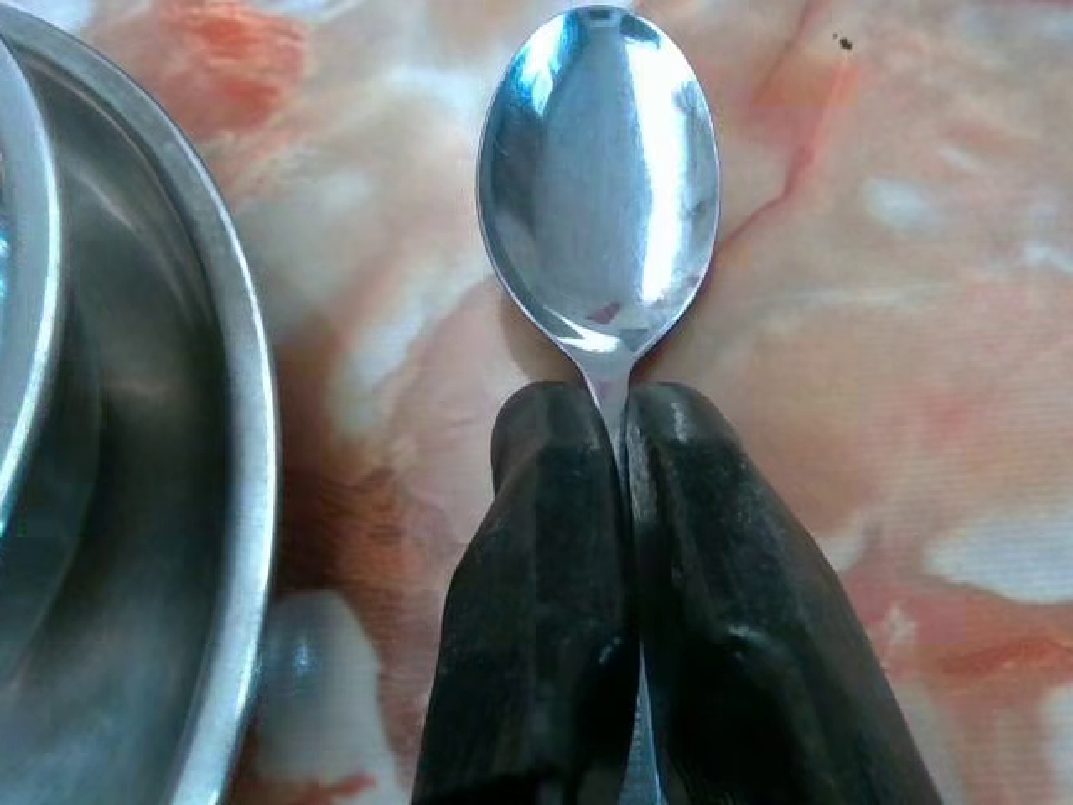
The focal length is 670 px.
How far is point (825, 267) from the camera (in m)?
0.12
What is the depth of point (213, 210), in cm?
9.5
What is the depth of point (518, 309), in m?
0.12
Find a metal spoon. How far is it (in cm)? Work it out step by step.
Position in the image: (597, 176)
Endpoints: (488, 249), (711, 249)
Span in pixels = 711 - 488 = 223 px
Actual span ~ 4.0 cm
Depth = focal length * actual span / span in pixels = 670 * 4.0 / 223 = 12.0 cm
